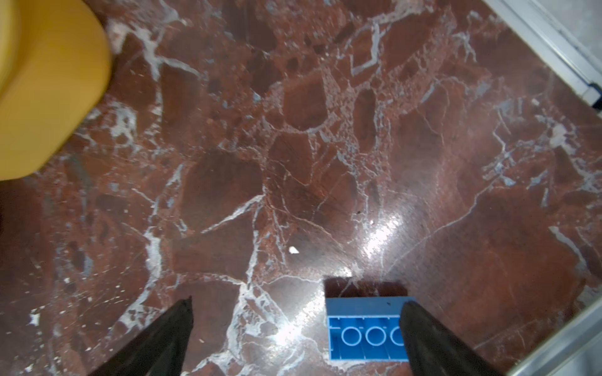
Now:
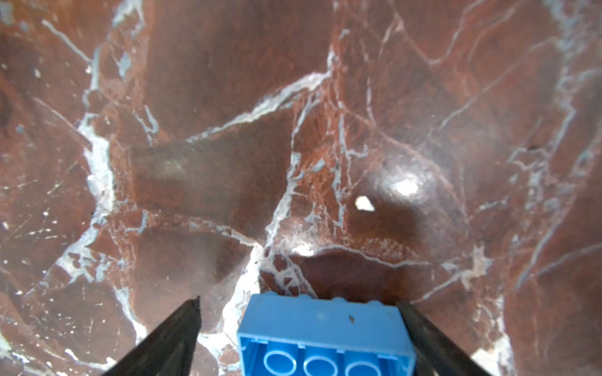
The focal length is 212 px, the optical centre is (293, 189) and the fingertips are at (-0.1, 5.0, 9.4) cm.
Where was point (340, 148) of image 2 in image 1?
[276, 225]
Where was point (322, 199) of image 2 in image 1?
[272, 251]
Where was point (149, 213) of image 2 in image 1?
[181, 275]
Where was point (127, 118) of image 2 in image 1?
[170, 226]
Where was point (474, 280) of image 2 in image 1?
[359, 282]
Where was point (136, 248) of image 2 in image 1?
[172, 298]
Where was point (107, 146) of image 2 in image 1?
[159, 241]
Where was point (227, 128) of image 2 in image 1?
[221, 224]
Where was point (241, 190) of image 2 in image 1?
[231, 253]
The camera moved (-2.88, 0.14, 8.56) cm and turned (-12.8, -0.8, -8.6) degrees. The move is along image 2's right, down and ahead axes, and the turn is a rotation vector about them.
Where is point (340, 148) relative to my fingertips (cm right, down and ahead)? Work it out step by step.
Same point in image 1: (276, 225)
Lens distortion: small
Corrected for the turn = (276, 225) rotated by (12.8, 0.8, 8.6) degrees = (278, 175)
Parallax in x = 278 - 340 = -62 px
Pixels from centre = 278 - 293 = -15 px
Depth = (focal length × move right - pixels from centre × move ahead) / parallax = (212 × (-2.88) - (-15) × 8.56) / (-62) = (-610.56 - (-128.4)) / (-62) = -482.16 / (-62) = 7.8 cm
Right of the camera = (x - centre x) × depth / focal length = (340 - 293) × 7.8 / 212 = 1.7 cm
Down from the camera = (y - centre y) × depth / focal length = (148 - 189) × 7.8 / 212 = -1.5 cm
Offset = (right, down, depth) - fingertips = (1.7, -1.5, 7.8) - (-0.1, 5.0, 9.4) = (1.8, -6.5, -1.6) cm
Between the fingers? no
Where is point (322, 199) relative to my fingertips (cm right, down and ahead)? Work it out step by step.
Same point in image 1: (272, 251)
Lens distortion: small
Corrected for the turn = (272, 251) rotated by (12.8, 0.8, 8.6) degrees = (270, 199)
Parallax in x = 270 - 322 = -52 px
Pixels from centre = 270 - 293 = -23 px
Depth = (focal length × move right - pixels from centre × move ahead) / parallax = (212 × (-2.88) - (-23) × 8.56) / (-52) = (-610.56 - (-196.88)) / (-52) = -413.68 / (-52) = 8.0 cm
Right of the camera = (x - centre x) × depth / focal length = (322 - 293) × 8.0 / 212 = 1.1 cm
Down from the camera = (y - centre y) × depth / focal length = (199 - 189) × 8.0 / 212 = 0.4 cm
Offset = (right, down, depth) - fingertips = (1.1, 0.4, 8.0) - (-0.1, 5.0, 9.4) = (1.2, -4.6, -1.4) cm
Between the fingers? no
